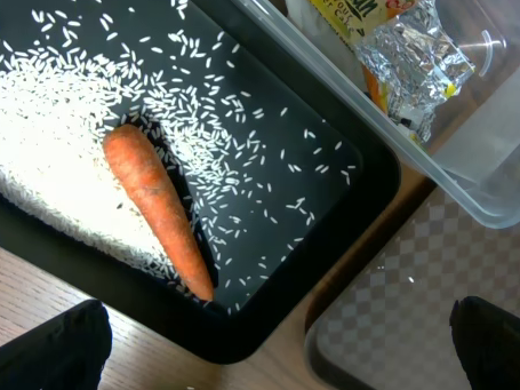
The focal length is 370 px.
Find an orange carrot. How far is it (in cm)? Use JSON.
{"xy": [132, 157], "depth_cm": 21.8}
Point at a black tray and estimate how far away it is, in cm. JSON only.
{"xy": [223, 336], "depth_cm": 28.3}
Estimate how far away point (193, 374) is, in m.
0.31
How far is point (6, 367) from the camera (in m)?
0.07
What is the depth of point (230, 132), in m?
0.25
